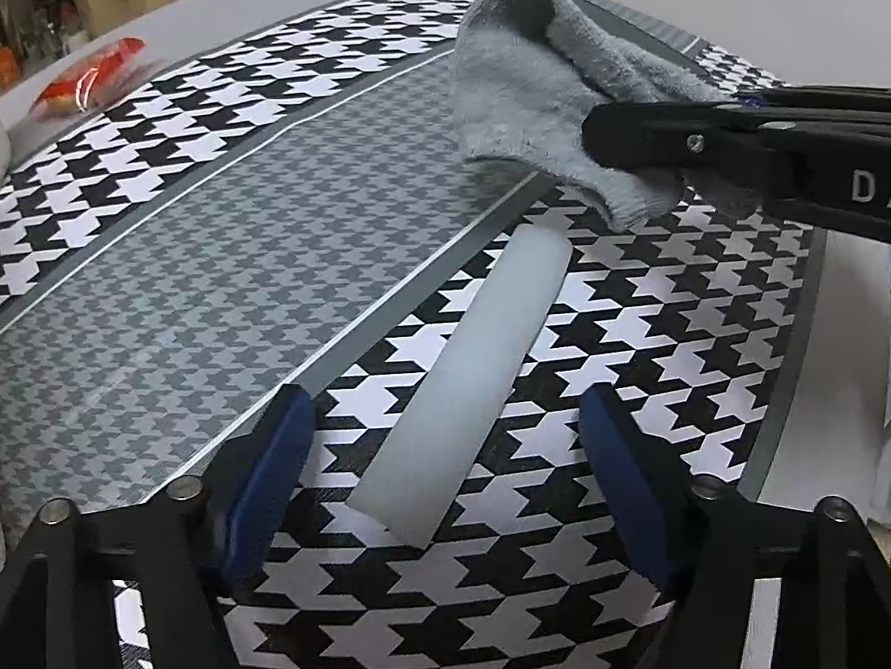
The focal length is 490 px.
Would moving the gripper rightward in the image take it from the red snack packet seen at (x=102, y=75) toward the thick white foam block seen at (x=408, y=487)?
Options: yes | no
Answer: yes
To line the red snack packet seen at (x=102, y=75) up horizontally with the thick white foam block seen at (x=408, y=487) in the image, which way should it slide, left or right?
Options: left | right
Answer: right
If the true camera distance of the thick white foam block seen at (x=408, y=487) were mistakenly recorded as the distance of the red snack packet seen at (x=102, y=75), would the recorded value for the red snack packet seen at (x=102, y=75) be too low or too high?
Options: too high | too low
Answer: too low
